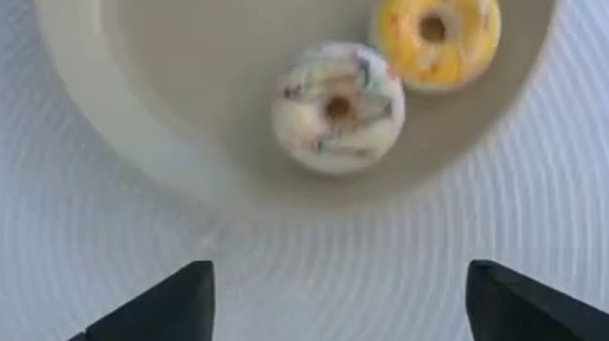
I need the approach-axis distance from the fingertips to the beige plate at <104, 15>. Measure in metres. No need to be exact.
Roughly 0.14 metres
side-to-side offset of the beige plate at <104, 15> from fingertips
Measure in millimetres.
Left 91 millimetres
